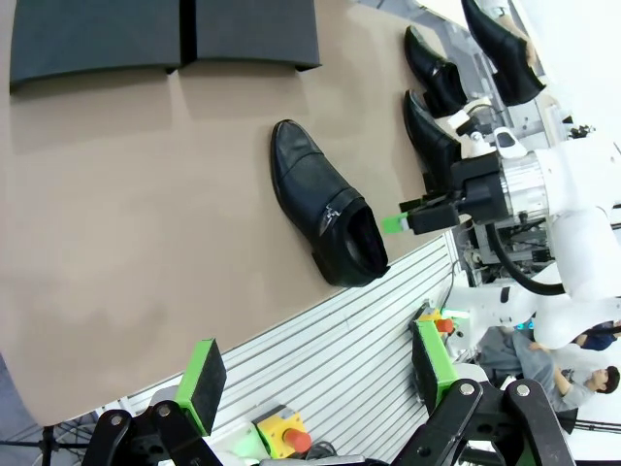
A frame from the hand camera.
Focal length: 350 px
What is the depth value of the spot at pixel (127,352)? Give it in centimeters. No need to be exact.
36
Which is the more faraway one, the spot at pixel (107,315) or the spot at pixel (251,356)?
spot at pixel (251,356)
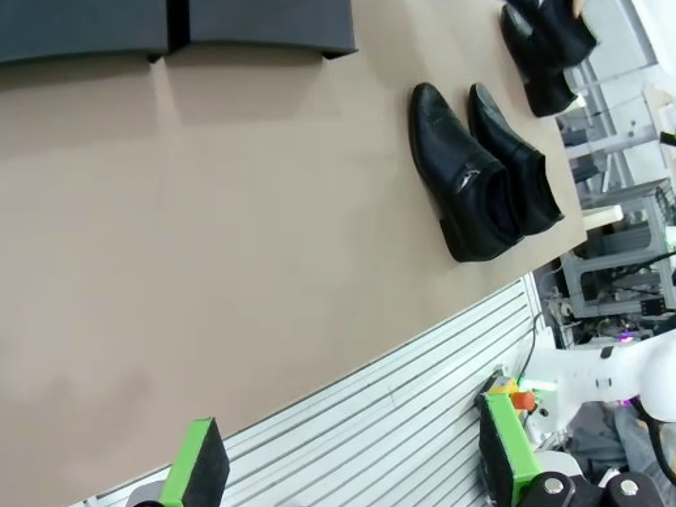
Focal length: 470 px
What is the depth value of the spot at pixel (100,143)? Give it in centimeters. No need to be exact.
40
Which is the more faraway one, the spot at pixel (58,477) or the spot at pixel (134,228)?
spot at pixel (134,228)
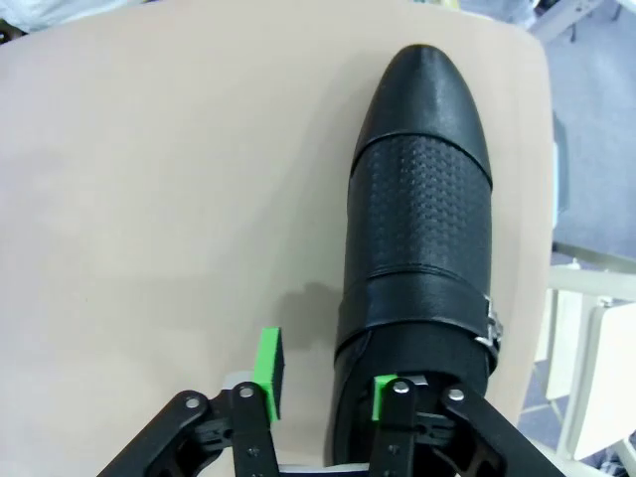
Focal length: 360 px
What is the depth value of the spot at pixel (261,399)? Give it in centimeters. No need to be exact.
10
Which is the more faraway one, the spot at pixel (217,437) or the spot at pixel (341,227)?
spot at pixel (341,227)
